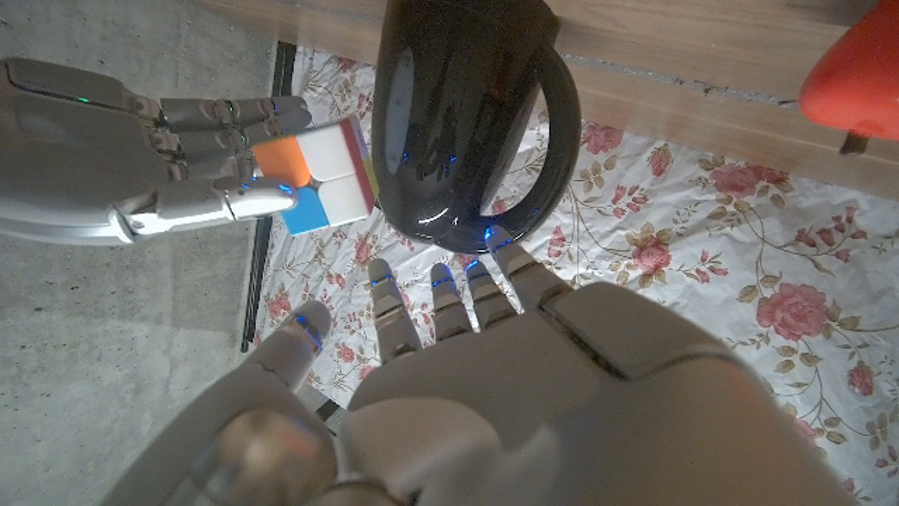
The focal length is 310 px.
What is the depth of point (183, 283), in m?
0.83
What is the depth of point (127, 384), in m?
0.79
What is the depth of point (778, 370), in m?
0.48
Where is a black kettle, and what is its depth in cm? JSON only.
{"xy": [469, 58], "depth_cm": 24.1}
